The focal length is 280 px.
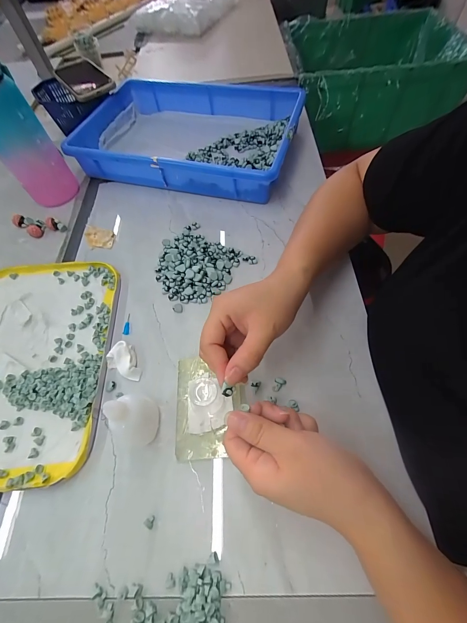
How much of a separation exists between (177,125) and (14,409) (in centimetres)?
58.1

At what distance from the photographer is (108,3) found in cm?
97.5

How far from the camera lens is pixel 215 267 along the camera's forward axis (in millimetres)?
374

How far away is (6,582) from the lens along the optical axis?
0.241 meters

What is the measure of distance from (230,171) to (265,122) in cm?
23.5

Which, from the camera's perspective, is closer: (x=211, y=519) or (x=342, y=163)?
(x=211, y=519)

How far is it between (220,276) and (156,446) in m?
0.215

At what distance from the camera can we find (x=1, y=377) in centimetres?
32.8

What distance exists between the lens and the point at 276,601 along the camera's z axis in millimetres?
223

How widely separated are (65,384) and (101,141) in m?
0.460

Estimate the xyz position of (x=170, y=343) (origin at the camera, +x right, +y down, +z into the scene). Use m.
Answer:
(-0.077, 0.039, 0.337)

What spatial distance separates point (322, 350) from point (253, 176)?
0.841ft

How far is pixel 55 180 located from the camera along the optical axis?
45.3 cm

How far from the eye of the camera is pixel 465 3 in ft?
5.533

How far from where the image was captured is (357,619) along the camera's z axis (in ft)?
0.706

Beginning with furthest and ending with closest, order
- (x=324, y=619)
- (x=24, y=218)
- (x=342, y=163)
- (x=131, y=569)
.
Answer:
(x=342, y=163), (x=24, y=218), (x=131, y=569), (x=324, y=619)

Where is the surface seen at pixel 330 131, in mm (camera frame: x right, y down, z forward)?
(291, -540, 827)

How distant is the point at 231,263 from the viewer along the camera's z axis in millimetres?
385

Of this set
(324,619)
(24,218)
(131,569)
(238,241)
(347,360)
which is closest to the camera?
(324,619)

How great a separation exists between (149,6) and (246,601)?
1300mm

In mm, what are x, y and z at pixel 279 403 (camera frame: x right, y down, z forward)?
(49, 97, 294)

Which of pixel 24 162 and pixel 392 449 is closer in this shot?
pixel 392 449

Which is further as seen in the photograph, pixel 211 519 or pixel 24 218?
pixel 24 218
